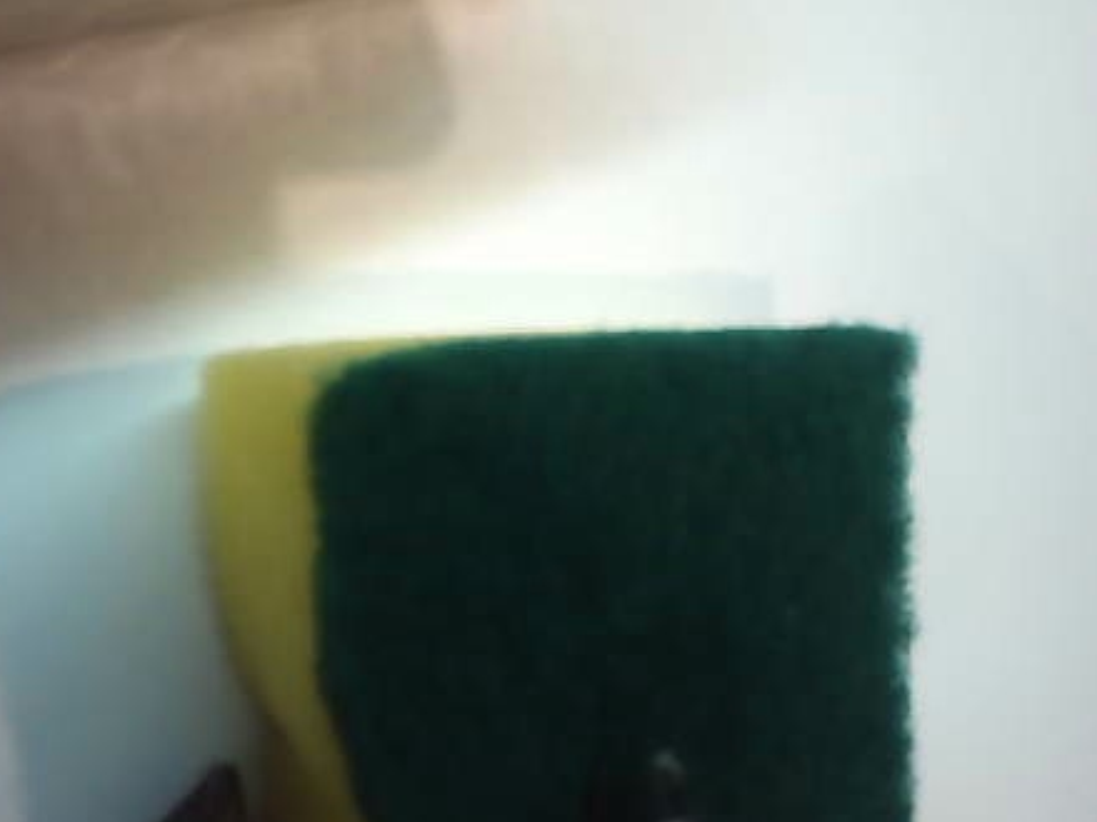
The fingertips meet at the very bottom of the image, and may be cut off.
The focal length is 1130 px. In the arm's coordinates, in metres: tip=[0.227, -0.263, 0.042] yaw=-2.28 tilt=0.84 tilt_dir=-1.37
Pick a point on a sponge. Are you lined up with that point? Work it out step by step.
Sponge: at (605, 603)
Where the gripper would land if lowered straight down: (437, 812)
Error right in the image ≈ 0.008 m
Error up in the image ≈ 0.019 m
Image right, in the arm's axes = (cos(yaw), sin(yaw)) = (cos(-2.28), sin(-2.28)) = (-0.651, -0.759)
Image up, in the arm's axes = (-sin(yaw), cos(yaw)) = (0.759, -0.651)
Move = error right · image right + error up · image up = 0.008 · (-0.651, -0.759) + 0.019 · (0.759, -0.651) = (0.009, -0.018) m
Target = tip + move = (0.227, -0.263) + (0.009, -0.018) = (0.236, -0.281) m
Length of the move = √(0.009² + (-0.018)²) = 0.02012 m
Lined up (within 0.02 m)? 0.02012 ≥ 0.02, so no
